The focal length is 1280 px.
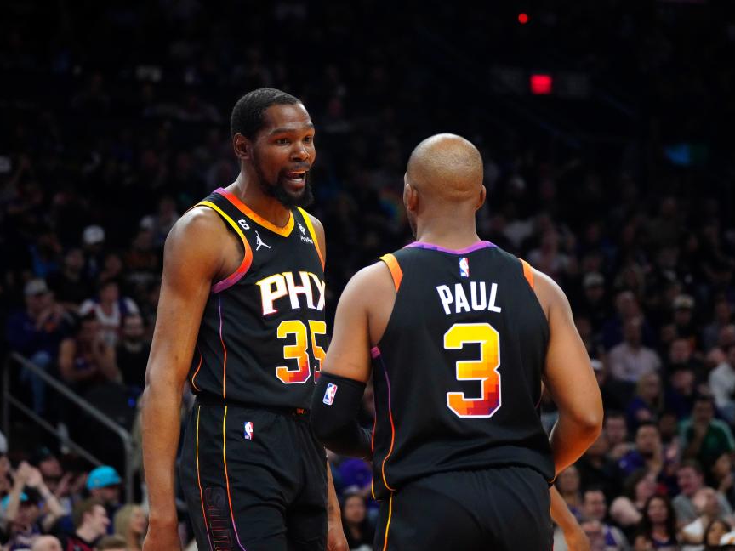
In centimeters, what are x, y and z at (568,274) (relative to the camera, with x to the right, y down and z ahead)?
(250, -2, 1594)

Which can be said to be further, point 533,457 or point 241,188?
point 241,188

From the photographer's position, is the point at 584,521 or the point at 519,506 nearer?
the point at 519,506

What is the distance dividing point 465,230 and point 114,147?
12448 mm

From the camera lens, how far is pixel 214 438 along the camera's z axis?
4481 millimetres

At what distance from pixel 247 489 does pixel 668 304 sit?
12.4 metres

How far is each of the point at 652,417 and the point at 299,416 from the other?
9.39 m

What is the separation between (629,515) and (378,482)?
810 cm

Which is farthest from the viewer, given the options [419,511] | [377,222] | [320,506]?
[377,222]

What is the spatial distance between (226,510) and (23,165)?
10.7 metres

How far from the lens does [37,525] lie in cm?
990

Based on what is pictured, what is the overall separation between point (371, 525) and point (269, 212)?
653 centimetres

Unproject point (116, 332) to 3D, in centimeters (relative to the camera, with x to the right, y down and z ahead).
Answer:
(-242, 55, 1234)

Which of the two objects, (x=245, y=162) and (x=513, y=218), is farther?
(x=513, y=218)

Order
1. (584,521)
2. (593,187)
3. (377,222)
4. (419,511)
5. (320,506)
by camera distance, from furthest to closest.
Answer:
(593,187) > (377,222) > (584,521) > (320,506) > (419,511)

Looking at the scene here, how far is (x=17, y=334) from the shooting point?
12.3 m

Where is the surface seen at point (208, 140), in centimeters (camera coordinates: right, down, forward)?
(-204, -173, 1645)

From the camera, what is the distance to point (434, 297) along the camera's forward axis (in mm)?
3743

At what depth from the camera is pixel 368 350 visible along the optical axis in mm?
3811

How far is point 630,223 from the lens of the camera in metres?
17.6

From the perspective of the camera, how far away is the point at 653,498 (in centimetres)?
1101

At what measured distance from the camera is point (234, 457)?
4433 mm

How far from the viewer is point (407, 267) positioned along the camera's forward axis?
3777mm
